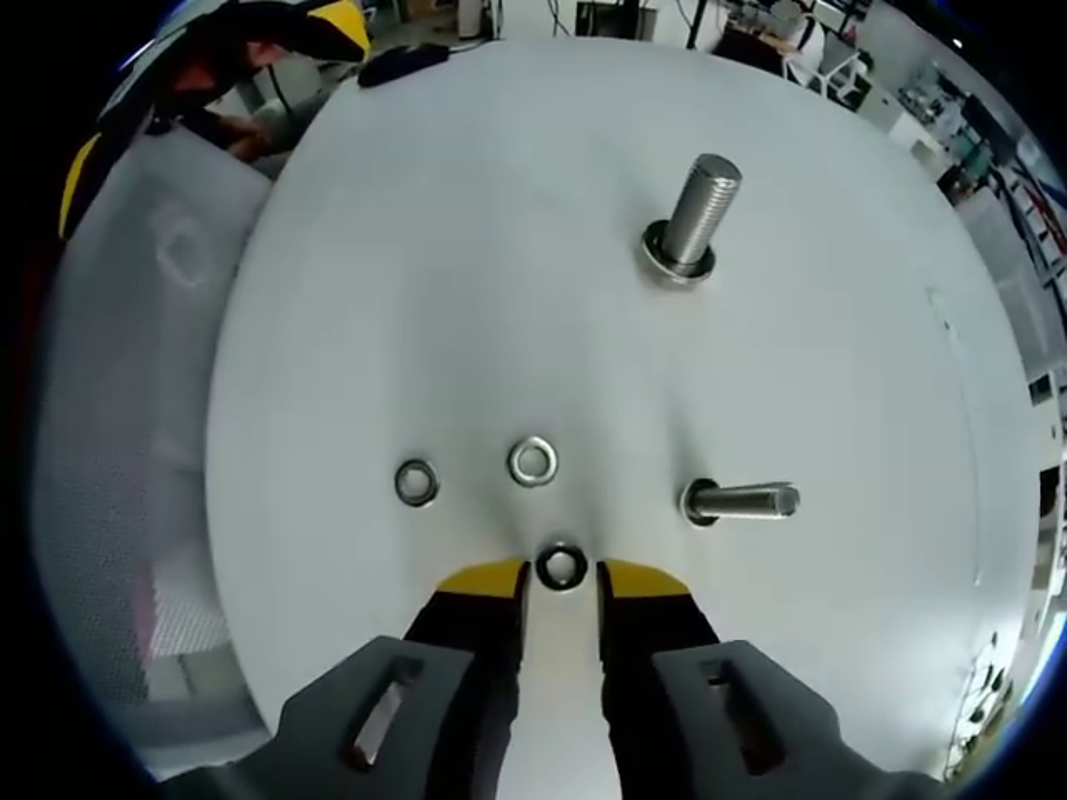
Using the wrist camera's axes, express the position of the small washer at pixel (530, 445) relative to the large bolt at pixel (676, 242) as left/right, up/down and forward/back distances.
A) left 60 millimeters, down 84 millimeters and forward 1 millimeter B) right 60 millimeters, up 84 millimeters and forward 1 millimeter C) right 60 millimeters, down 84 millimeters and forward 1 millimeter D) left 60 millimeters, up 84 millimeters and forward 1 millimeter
A
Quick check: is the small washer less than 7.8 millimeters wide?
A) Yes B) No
B
